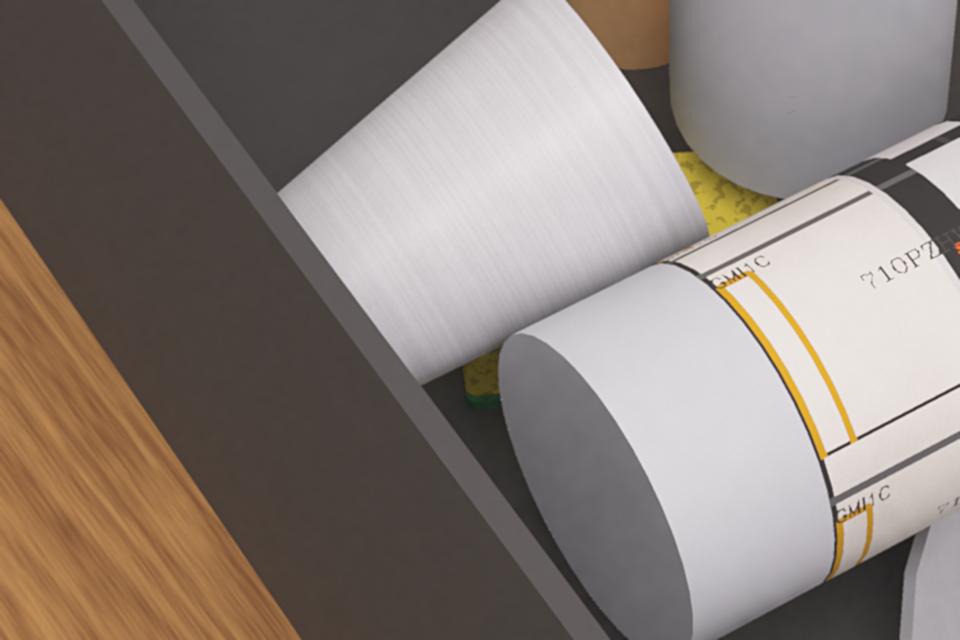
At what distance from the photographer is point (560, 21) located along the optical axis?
2.801 feet

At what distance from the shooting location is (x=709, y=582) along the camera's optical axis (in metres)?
0.82

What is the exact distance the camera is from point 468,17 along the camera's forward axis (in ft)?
3.49

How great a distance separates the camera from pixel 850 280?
2.741ft

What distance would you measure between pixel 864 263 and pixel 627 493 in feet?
0.26

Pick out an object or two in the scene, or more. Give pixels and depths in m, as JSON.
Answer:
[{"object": "cup", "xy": [496, 189], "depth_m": 0.847}]

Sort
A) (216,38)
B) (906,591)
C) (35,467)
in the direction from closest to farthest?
(906,591) → (35,467) → (216,38)

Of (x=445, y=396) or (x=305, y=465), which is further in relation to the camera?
(x=445, y=396)

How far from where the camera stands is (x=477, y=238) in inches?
33.41

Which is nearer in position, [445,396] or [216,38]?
[445,396]

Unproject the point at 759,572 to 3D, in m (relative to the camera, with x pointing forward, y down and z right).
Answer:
(0.828, 0.059, 0.066)

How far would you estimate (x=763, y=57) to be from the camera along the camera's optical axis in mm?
901

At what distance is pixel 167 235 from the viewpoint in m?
0.88

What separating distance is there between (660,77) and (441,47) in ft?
0.22

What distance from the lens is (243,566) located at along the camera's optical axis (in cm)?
94.6

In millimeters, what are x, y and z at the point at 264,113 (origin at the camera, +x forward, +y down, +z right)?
(1040, -61, -64)

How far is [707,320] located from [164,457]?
0.20 m

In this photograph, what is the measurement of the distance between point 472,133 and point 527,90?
0.66 inches
